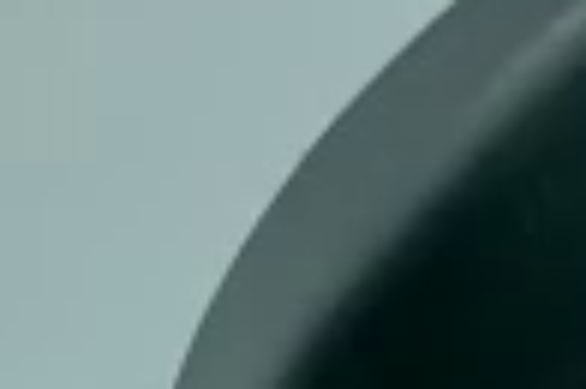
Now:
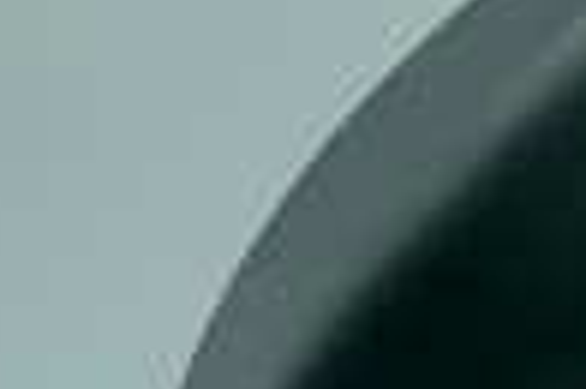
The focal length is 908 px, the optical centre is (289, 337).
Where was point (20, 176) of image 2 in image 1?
[5, 235]
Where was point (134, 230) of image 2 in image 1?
[102, 279]
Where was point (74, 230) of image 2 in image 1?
[51, 280]
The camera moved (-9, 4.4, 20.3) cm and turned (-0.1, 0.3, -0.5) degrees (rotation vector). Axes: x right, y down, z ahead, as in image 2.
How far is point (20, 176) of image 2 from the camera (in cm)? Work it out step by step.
Match in image 1: (5, 235)
Lens distortion: too large to triangulate
Estimated depth ≈ 110.2 cm
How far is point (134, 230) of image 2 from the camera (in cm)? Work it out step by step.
Match in image 1: (102, 279)
Lens distortion: small
Corrected for the turn = (102, 279) rotated by (0.1, -0.3, 0.5) degrees = (98, 276)
Disparity in y = 276 - 230 = 46 px
Pixels from centre = 276 - 337 = -61 px
Depth = (focal length * move down - pixels from centre * move ahead) / disparity = (908 * 4.4 - (-61) * 20.3) / 46 = (3995.2 - (-1238.3)) / 46 = 5233.5 / 46 = 113.8 cm
